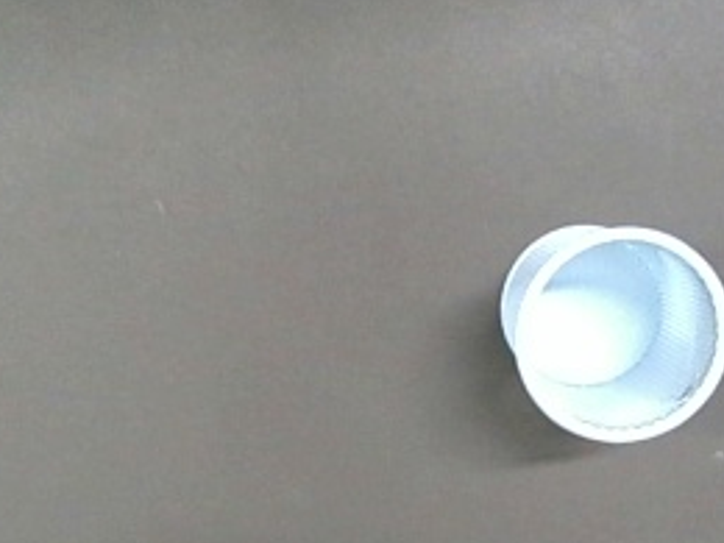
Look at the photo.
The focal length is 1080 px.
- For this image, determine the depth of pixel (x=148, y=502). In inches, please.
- Roughly 21.9 in from the viewpoint.
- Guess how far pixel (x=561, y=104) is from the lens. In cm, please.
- About 53.5 cm.
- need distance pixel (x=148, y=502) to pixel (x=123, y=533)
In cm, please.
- Around 2.2 cm.
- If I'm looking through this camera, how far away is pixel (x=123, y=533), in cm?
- Pixel (x=123, y=533) sits about 55.7 cm away.
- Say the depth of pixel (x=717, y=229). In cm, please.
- Somewhere near 53.5 cm.
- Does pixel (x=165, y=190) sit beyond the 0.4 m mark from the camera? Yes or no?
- Yes
